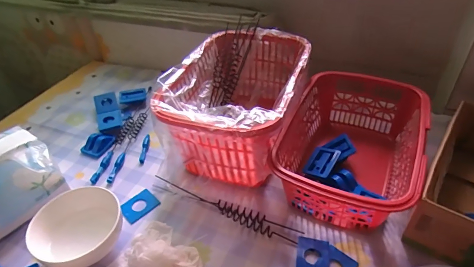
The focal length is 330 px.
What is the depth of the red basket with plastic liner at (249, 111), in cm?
44.0
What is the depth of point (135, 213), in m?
0.391
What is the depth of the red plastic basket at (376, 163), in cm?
39.8
